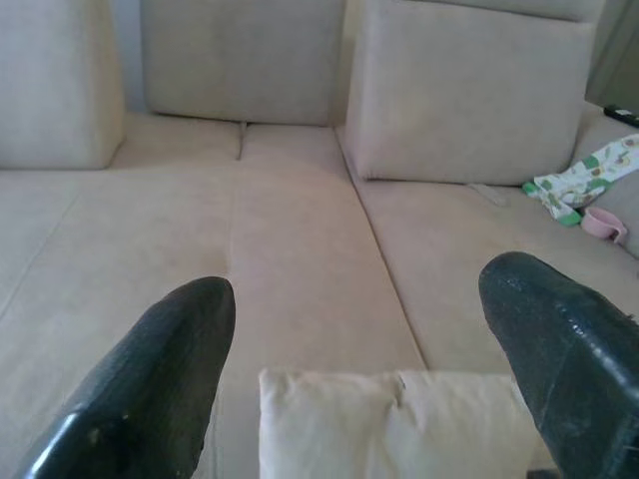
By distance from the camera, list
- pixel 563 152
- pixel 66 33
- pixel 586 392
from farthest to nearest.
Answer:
1. pixel 563 152
2. pixel 66 33
3. pixel 586 392

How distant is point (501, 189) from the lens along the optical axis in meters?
1.003

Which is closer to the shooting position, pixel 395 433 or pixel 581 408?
pixel 581 408

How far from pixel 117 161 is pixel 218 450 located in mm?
706

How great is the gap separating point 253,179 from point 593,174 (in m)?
0.805

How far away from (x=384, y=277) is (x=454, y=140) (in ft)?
1.402

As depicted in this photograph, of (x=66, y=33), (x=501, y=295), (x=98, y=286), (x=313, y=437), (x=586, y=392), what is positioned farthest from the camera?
(x=66, y=33)

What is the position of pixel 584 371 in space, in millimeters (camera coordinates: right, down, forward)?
(43, 21, 65)

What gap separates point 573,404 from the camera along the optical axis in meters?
0.068

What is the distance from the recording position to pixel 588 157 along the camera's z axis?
3.201ft

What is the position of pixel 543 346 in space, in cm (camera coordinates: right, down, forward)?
(4.3, 2.0, 7.6)

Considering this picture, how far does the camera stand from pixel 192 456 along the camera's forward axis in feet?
0.238

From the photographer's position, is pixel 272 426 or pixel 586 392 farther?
pixel 272 426

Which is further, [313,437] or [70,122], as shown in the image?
[70,122]

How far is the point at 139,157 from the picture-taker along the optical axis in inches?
36.51

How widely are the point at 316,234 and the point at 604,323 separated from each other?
28.29 inches

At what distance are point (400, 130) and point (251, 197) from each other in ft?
1.245

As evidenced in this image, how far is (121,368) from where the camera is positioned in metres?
0.061

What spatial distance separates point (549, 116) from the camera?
97.2cm

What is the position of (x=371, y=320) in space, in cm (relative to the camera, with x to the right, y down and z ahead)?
(8.2, 12.3, 62.9)

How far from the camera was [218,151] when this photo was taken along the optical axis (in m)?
1.009

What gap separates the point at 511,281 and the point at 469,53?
0.966 m

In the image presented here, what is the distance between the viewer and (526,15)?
0.912 meters
